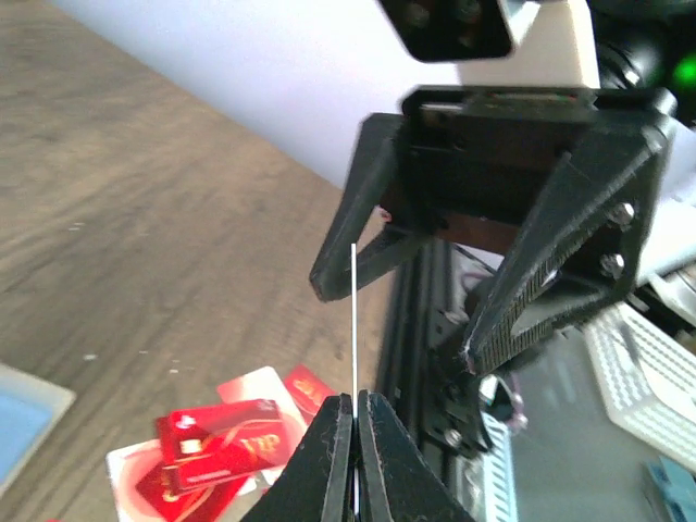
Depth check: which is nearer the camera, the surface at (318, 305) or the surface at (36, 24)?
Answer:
the surface at (318, 305)
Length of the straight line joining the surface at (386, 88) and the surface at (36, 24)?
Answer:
about 0.466 m
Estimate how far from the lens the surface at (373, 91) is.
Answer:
about 0.636 m
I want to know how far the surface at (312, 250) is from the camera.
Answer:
about 0.527 m
